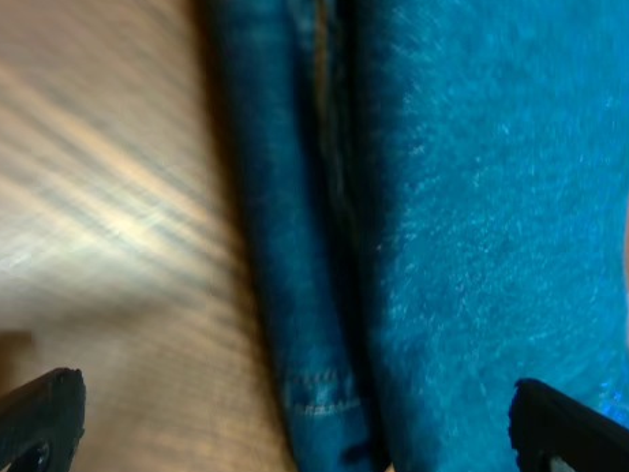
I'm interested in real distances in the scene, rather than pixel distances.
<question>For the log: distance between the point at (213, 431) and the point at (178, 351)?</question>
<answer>3.3 centimeters</answer>
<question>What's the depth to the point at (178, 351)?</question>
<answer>13.4 centimeters</answer>
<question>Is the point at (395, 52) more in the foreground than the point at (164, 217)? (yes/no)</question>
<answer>yes</answer>
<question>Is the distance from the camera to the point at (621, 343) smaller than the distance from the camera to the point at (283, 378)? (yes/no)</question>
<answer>no</answer>
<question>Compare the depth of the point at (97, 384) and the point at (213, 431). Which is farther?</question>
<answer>the point at (213, 431)</answer>
